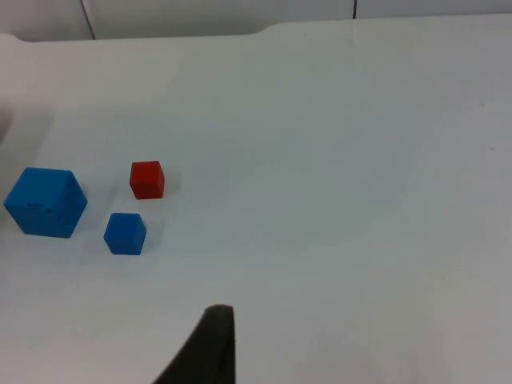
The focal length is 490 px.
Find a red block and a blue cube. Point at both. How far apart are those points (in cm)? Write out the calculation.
Red block: pixel (148, 180), depth ~ 50.4 cm
Blue cube: pixel (45, 202), depth ~ 46.2 cm
Offset across the image ~ 9.0 cm
Depth offset = 50.4 - 46.2 = 4.2 cm
Straight-line distance = sqrt(offset across the image**2 + depth offset**2) = sqrt(9.0**2 + 4.2**2) = 9.9 cm
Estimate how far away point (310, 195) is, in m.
0.513
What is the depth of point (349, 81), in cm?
63.4
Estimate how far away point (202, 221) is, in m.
0.500
